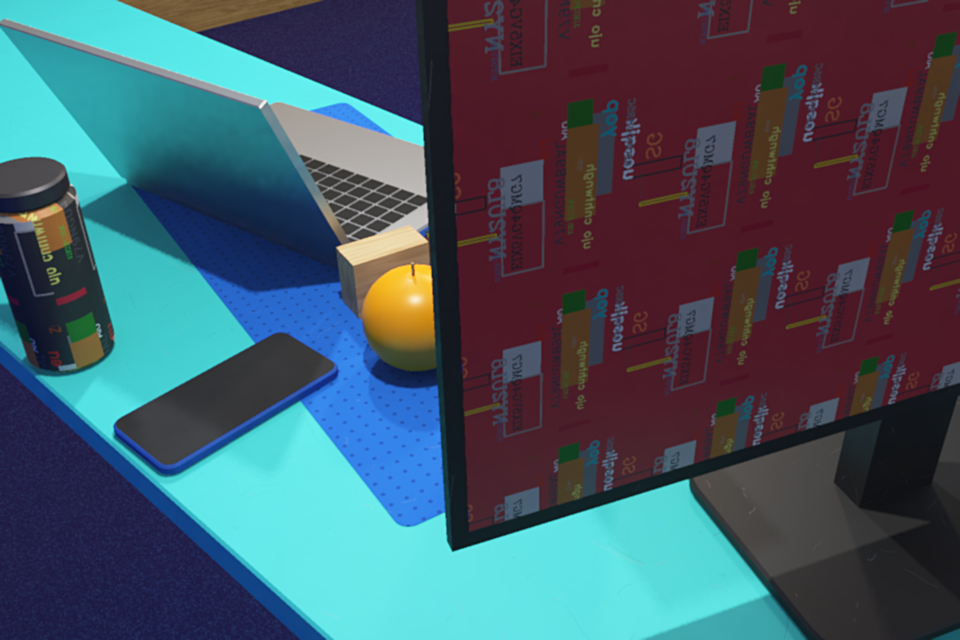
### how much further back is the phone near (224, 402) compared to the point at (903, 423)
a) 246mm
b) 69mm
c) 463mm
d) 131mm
d) 131mm

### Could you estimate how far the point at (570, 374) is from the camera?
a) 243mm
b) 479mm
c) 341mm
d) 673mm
b) 479mm

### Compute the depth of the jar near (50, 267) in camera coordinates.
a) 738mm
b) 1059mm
a) 738mm

